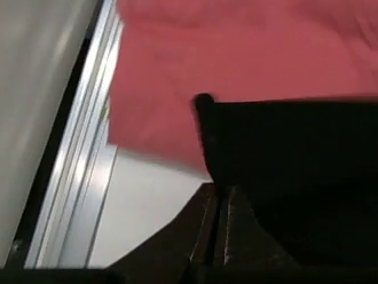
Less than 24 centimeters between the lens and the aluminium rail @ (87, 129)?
No
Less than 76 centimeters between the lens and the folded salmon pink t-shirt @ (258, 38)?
Yes
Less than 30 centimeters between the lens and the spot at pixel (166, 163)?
No
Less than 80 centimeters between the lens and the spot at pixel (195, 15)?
Yes
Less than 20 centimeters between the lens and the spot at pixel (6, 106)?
No
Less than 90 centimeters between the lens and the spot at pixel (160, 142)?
Yes
